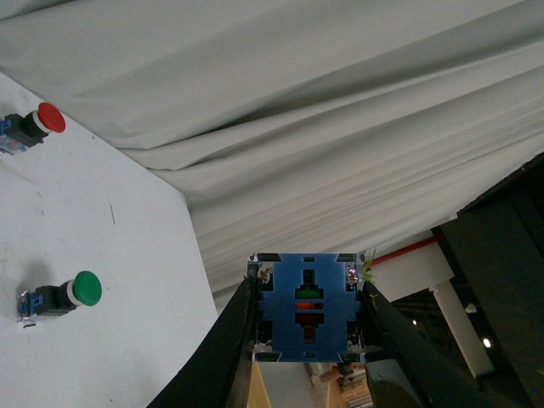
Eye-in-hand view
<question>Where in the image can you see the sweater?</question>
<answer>Not in view.</answer>
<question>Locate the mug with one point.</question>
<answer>No mug visible.</answer>
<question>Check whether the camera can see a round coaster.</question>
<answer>Nope.</answer>
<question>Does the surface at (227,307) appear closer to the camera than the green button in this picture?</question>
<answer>Yep.</answer>
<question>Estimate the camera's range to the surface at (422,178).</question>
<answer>1.168 meters.</answer>
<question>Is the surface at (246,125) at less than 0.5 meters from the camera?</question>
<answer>Nope.</answer>
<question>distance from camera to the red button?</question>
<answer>0.396 meters.</answer>
